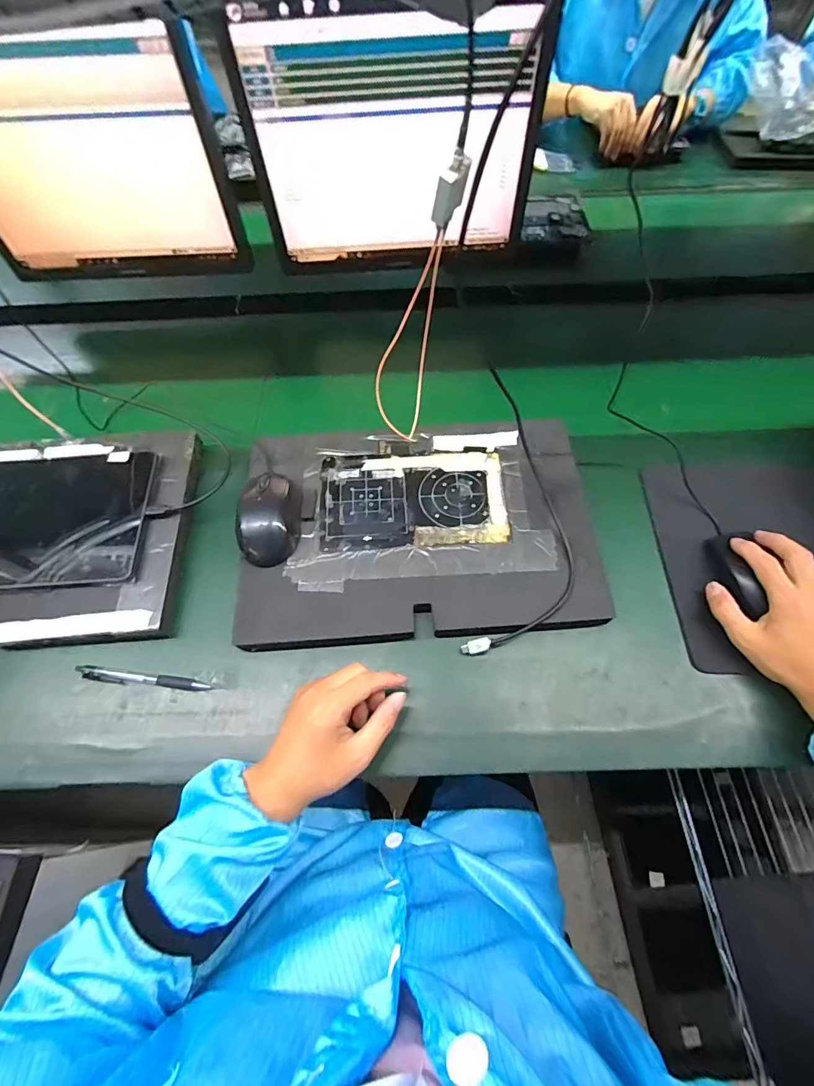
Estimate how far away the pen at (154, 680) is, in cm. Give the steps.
Edges: (77, 672), (216, 688)
Physical size across the view: about 14.4 cm
Size in pixels = sqrt((216 - 77)^2 + (688 - 672)^2) = 140 px
Focal length: about 450 px
Distance = focal length * physical size / size in pixels = 450 * 14.4 / 140 = 46.3 cm
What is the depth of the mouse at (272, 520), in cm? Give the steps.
Edges: (268, 472), (268, 568)
Physical size across the view: about 10.7 cm
Size in pixels = 568 - 472 = 96 px
Distance = focal length * physical size / size in pixels = 450 * 10.7 / 96 = 50.2 cm
